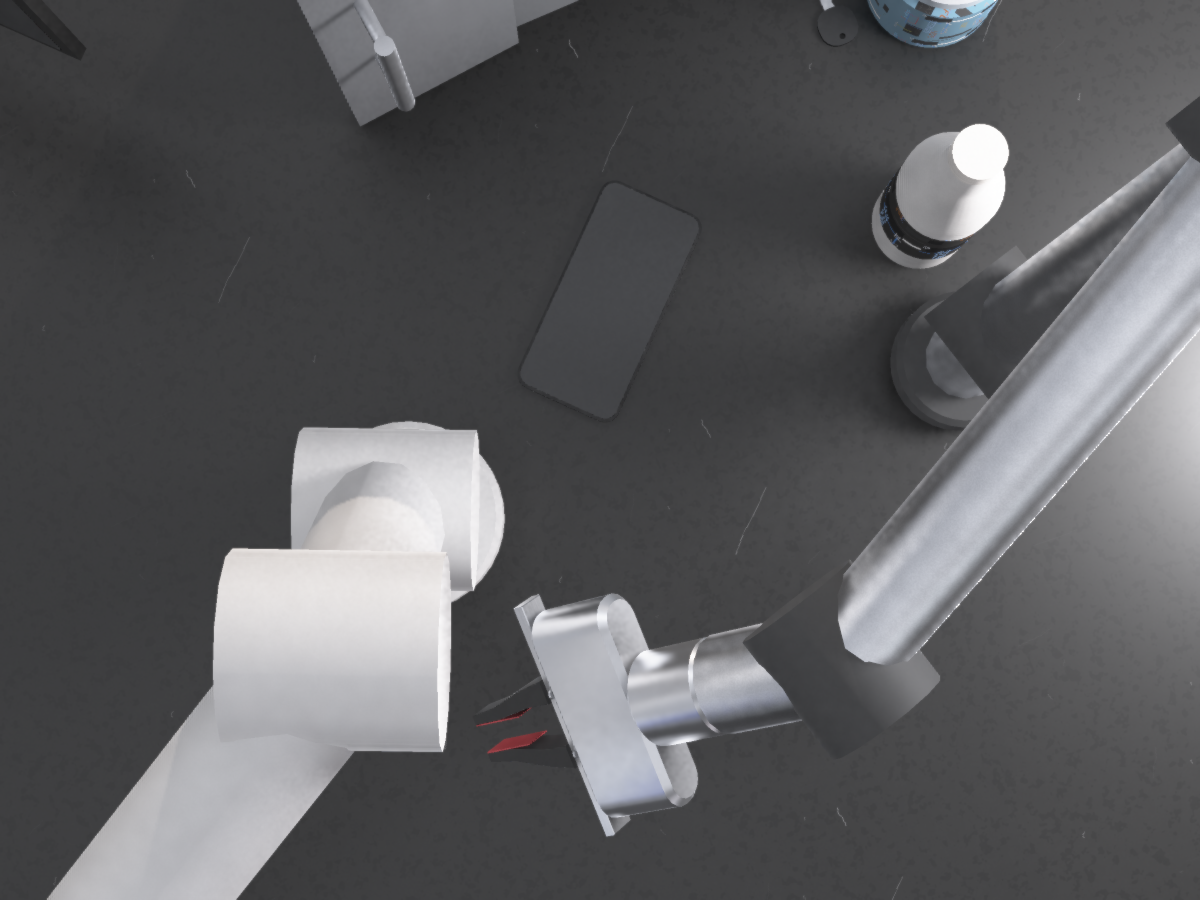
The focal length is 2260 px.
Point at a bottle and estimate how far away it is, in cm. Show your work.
Position in the image: (941, 196)
Edge pixels: (907, 158), (978, 229)
Span in the image = √((978 − 907)² + (229 − 158)²) = 100 px
Physical span ≈ 5.8 cm
Distance = focal length × physical span ÷ span in the image = 2260 × 5.8 ÷ 100 = 131.1 cm
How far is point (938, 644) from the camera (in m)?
1.43
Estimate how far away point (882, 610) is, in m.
1.04
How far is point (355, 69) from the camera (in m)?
1.31
